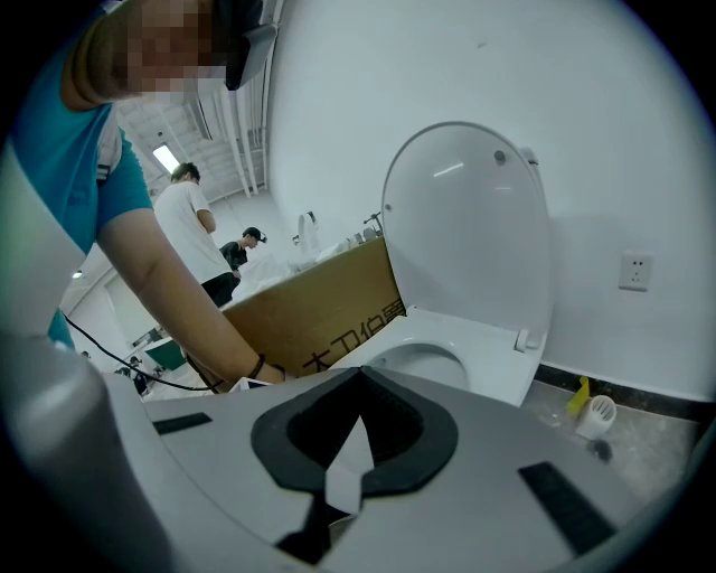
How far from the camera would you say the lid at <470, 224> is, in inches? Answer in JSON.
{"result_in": 10.1}
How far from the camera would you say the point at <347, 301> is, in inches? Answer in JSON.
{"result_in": 17.1}
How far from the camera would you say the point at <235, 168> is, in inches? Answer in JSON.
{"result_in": 95.4}
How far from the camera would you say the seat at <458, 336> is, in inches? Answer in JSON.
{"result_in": 12.2}
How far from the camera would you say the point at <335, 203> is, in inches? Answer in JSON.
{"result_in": 45.1}
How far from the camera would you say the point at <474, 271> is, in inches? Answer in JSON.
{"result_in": 11.0}
